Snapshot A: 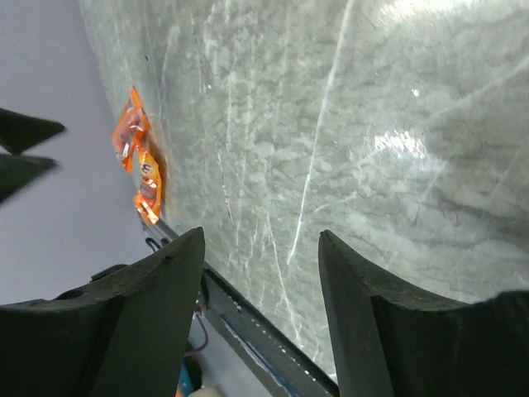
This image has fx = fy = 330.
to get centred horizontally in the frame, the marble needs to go left.
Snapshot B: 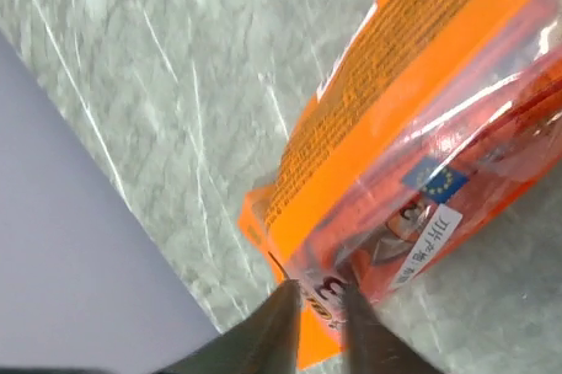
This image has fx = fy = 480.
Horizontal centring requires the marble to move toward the right.
